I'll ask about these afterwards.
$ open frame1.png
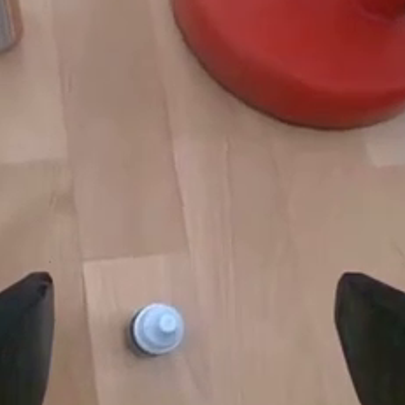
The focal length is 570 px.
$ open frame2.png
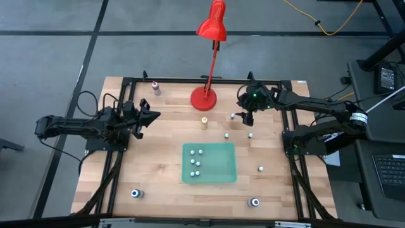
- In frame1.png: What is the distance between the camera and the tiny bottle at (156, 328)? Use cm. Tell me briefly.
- Roughly 20.4 cm.
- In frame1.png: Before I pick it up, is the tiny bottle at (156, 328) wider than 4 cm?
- no
